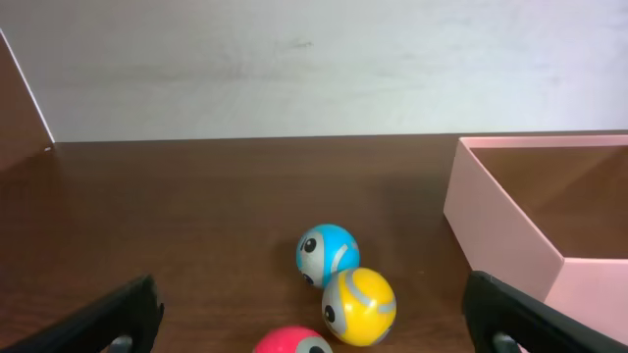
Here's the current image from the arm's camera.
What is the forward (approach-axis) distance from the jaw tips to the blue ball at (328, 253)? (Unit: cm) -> 14.8
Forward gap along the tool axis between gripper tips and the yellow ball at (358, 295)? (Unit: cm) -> 10.0
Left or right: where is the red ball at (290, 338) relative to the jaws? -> left
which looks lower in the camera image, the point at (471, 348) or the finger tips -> the point at (471, 348)
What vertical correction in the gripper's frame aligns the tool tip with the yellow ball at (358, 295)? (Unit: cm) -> 10.8 down
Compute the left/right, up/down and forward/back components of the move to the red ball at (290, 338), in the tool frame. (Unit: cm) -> 1.5 left, then 11.0 down, then 6.6 forward
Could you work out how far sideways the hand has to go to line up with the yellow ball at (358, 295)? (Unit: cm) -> 3.2 right
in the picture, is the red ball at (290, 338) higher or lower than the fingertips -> lower
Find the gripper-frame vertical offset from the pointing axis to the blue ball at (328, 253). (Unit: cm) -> 10.8 down
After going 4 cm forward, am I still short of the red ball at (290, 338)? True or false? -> true
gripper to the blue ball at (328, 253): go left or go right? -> right
